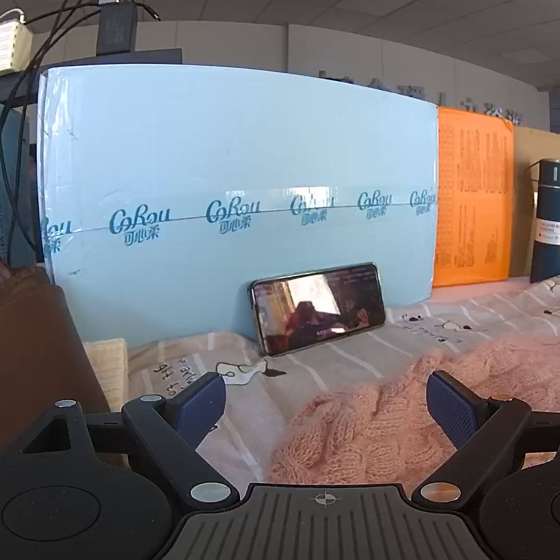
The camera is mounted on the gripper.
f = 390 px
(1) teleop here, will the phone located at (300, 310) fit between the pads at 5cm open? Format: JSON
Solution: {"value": false}
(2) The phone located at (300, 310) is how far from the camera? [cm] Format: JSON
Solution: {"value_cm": 39.4}
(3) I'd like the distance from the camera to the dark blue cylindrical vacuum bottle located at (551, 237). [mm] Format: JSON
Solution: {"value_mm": 588}
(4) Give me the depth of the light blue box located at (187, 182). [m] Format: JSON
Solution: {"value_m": 0.318}
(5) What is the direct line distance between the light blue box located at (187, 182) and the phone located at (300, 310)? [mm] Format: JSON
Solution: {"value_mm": 167}
